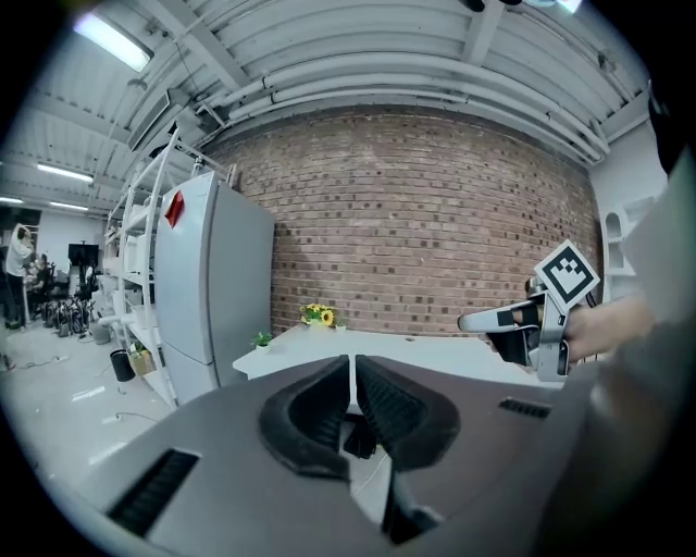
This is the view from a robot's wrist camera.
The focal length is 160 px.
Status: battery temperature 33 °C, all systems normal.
1. At what distance from the camera does point (264, 242) appear in centimetres? Digits only.
94.7
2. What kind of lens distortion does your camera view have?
Strong fisheye curvature with dark corners
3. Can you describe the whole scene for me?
I'm in an indoor workspace with a brick wall, a white ceiling with exposed pipes, and a white table with yellow flowers and a small green plant. A tall fridge and white shelving stand on the left, with a cluttered area further back. On the right, a hand holds a device with a black-and-white square marker on it.
4. How far from the camera would you say the grey fridge seen at (212, 282) is in centimetres? Digits only.
58.7
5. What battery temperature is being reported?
33 °C
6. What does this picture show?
It shows a wide-angle view over a gripper's dark jaws towards a white table against a brick wall, with a fridge to the left and another gripper-like device held by a hand on the right.
7. Estimate the camera's range to point (306, 168). (in centimetres) Digits only.
105.0
8. Based on this photo, what's the distance between the grey fridge seen at (212, 282) and point (264, 242) in centimetres? Digits only.
43.9
